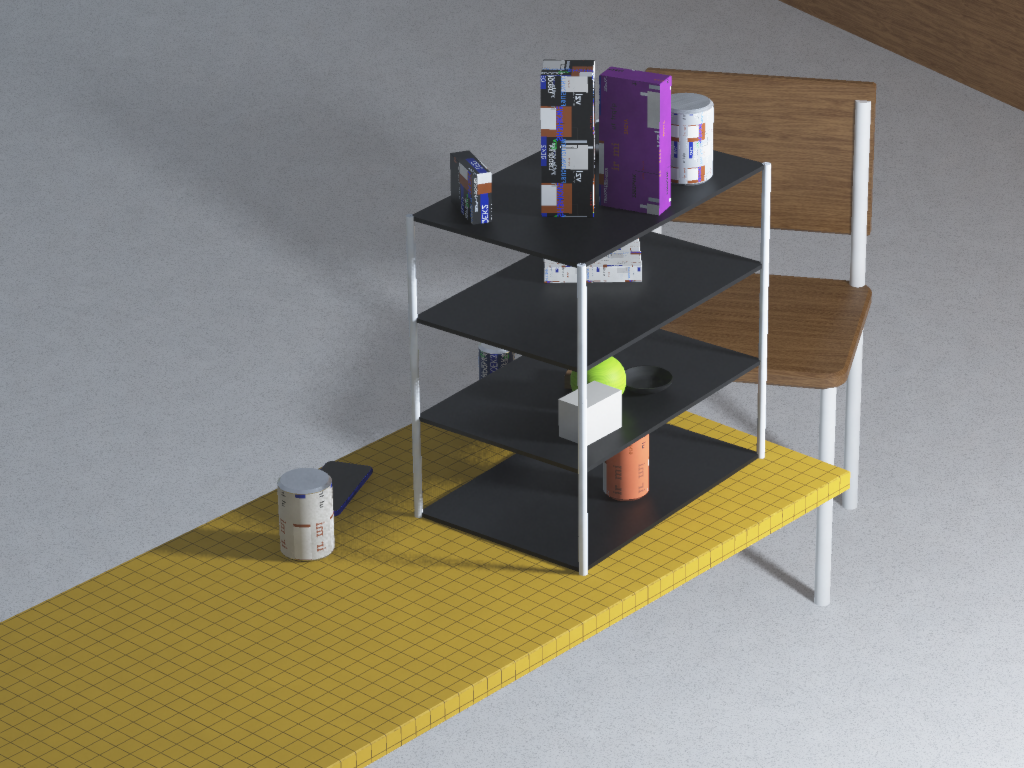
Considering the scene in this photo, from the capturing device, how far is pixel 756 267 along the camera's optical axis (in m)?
4.67

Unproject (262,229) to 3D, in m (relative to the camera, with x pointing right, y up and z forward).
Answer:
(-0.567, 0.351, 7.614)

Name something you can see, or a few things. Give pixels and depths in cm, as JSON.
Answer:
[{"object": "box", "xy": [568, 138], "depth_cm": 440.9}]

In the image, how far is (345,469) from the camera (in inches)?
188.16

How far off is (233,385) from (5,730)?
107.94 inches

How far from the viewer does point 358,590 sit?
4.47m

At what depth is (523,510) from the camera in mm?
4662

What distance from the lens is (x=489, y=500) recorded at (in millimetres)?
4691

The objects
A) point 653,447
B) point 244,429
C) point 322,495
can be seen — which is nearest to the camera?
point 322,495

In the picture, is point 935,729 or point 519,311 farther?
point 935,729

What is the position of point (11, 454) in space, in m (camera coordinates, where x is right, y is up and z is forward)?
(-0.986, -0.139, 6.599)

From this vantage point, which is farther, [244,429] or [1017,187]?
[1017,187]

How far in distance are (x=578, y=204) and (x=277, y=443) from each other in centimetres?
227.6

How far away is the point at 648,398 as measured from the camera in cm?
463.8

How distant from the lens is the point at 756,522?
4.63 meters

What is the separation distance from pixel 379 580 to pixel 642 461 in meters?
0.42

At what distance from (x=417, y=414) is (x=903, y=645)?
157.7 centimetres

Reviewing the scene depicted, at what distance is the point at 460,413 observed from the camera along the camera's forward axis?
4.60m
